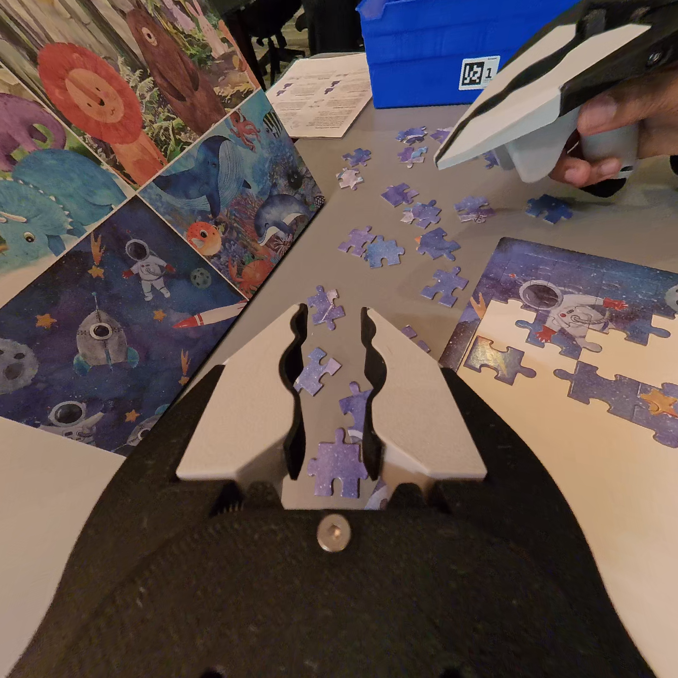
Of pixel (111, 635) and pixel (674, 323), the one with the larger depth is pixel (674, 323).
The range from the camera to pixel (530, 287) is 220 mm.
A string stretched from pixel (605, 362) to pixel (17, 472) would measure 430 mm.
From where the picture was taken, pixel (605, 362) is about 182 mm away.
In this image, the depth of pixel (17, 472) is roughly 220 mm.
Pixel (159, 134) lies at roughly 199 mm from the camera.
